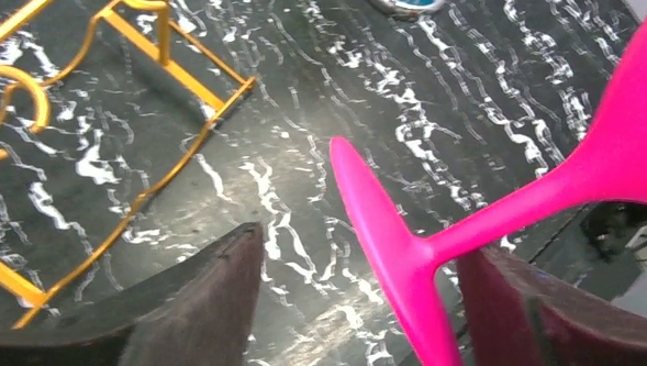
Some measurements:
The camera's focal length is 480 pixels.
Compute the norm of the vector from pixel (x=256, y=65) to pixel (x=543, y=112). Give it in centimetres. 41 cm.
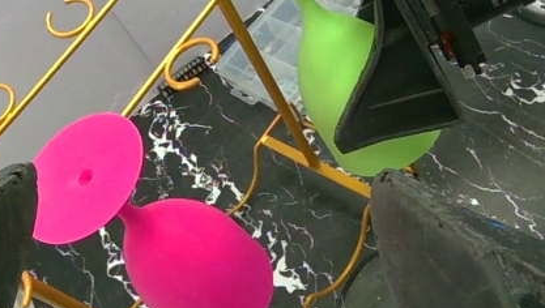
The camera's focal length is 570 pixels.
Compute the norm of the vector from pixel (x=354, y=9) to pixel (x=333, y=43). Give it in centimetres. 37 cm.
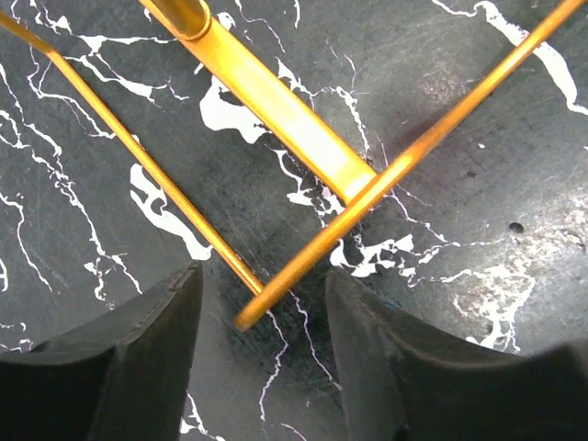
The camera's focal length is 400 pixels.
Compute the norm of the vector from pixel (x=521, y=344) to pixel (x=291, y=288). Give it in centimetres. 8 cm.
